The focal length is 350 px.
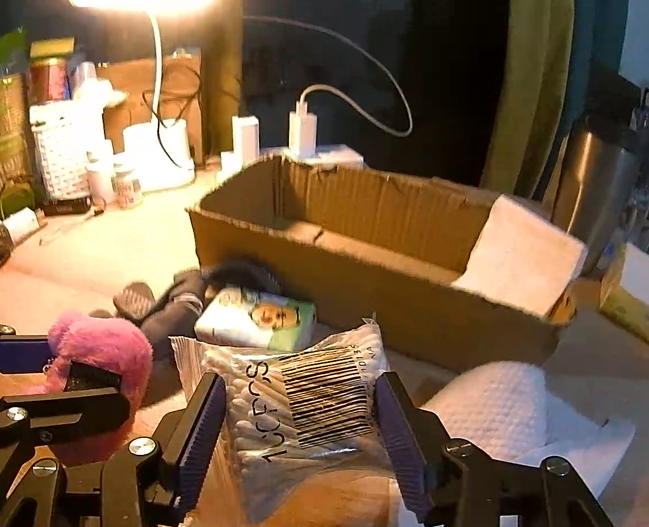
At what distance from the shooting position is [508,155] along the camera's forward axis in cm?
80.5

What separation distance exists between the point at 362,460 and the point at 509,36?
95.7 centimetres

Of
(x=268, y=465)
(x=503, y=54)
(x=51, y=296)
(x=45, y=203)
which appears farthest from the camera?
(x=503, y=54)

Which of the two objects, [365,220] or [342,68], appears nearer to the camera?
[365,220]

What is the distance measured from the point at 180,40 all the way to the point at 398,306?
547 millimetres

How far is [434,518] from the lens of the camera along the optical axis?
0.061m

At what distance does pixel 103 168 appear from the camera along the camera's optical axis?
13.64 inches

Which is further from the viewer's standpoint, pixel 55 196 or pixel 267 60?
pixel 267 60

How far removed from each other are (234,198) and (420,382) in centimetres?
20.6

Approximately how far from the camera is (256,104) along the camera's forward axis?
702 millimetres

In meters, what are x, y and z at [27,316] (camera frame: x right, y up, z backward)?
(-0.248, -0.040, -0.212)

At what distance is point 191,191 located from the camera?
0.412 meters

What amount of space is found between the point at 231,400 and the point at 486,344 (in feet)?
0.476

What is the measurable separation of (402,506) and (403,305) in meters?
0.108

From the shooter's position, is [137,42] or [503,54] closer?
[137,42]

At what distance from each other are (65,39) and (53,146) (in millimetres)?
145

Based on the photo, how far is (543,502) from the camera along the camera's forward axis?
0.052 m

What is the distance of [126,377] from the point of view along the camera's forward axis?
0.128 meters

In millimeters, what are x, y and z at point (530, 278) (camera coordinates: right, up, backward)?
(145, -8, -216)

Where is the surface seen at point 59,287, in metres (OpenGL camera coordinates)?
(-0.235, -0.017, -0.246)

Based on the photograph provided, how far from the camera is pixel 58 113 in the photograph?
0.318 metres

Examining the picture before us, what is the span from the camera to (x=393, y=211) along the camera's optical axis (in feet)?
0.986

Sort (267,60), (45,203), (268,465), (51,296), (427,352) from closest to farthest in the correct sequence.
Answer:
(268,465) < (427,352) < (51,296) < (45,203) < (267,60)
